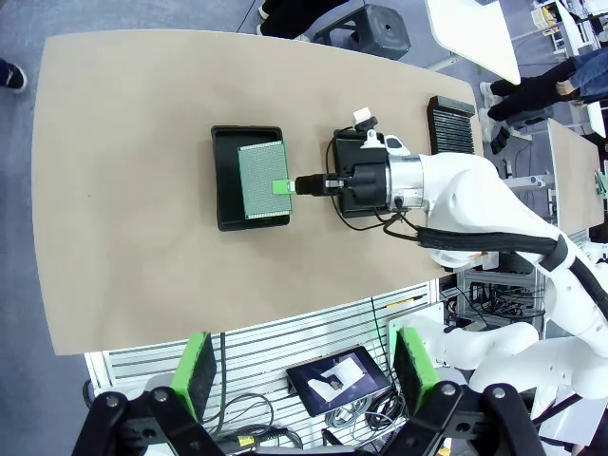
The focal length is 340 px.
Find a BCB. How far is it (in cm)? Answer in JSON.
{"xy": [260, 180], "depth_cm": 55.5}
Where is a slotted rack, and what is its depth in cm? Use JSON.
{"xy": [448, 123], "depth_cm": 88.5}
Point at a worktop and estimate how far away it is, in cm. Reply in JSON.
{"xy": [123, 191], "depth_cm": 53.6}
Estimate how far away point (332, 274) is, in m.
0.734
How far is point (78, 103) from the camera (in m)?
0.487
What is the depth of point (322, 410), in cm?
74.7
